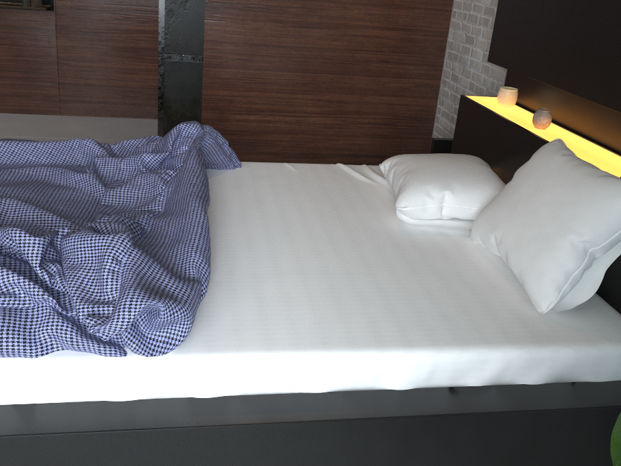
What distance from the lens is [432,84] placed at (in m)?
3.88

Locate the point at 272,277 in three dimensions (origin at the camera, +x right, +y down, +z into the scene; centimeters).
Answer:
(-11, 13, 183)

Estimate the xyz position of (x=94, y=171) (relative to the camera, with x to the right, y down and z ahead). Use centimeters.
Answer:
(-77, -22, 217)

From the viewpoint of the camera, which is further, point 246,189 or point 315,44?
point 315,44

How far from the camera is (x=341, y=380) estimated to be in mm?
1547

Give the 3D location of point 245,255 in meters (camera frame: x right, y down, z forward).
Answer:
(-0.20, 0.07, 1.94)

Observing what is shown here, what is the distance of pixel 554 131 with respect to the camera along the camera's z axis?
240 cm

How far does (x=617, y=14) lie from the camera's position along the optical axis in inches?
79.0

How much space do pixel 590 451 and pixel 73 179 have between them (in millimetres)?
1786

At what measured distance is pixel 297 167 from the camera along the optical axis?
9.03ft

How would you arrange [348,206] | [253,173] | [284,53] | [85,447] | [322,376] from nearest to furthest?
[85,447] < [322,376] < [348,206] < [253,173] < [284,53]

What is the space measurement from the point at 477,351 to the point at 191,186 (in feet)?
3.19

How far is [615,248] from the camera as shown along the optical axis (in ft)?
5.82

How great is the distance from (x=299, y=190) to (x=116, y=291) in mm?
1197

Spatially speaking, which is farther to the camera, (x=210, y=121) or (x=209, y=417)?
(x=210, y=121)

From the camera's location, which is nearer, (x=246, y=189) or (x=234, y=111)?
(x=246, y=189)

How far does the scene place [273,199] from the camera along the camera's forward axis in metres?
2.38

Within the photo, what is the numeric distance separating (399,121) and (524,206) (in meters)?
2.14

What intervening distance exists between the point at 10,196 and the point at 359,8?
2.41m

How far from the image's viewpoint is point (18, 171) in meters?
2.15

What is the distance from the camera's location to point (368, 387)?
1.58 metres

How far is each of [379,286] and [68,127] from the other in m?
3.44

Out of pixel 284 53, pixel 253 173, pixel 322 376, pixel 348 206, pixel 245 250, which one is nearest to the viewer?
pixel 322 376
